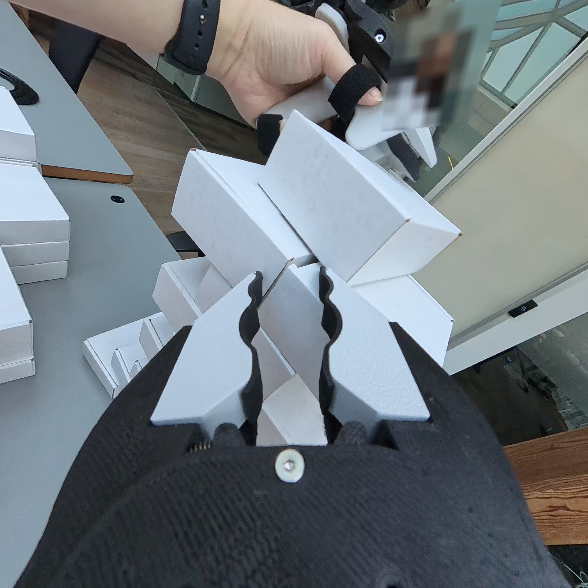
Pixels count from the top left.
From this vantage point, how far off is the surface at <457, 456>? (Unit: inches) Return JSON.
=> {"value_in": 2.2}
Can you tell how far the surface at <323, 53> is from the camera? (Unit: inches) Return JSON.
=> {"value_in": 7.2}
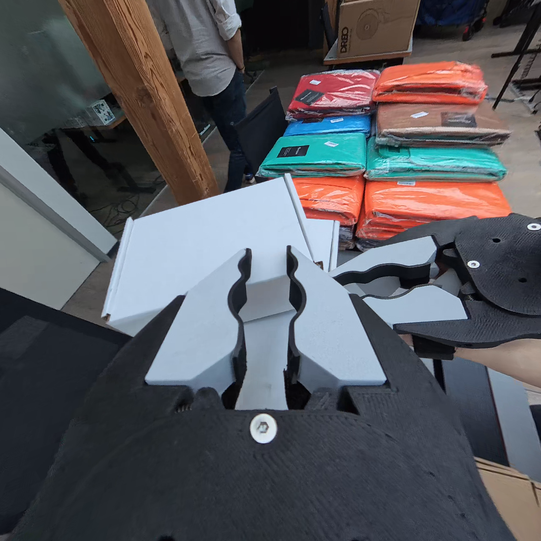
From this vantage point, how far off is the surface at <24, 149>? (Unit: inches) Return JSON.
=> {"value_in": 60.1}
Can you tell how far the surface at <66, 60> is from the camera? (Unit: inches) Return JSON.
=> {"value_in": 64.6}
